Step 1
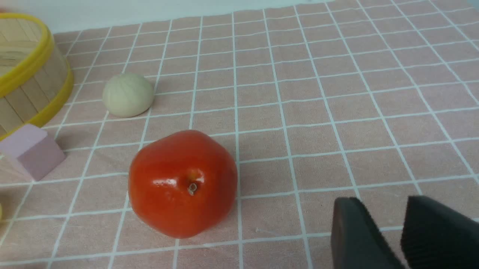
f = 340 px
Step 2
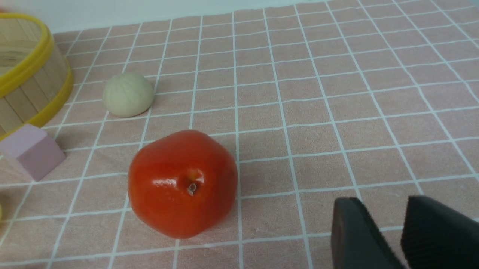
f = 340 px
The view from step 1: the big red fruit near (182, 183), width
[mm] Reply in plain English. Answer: I'd say 78 millimetres.
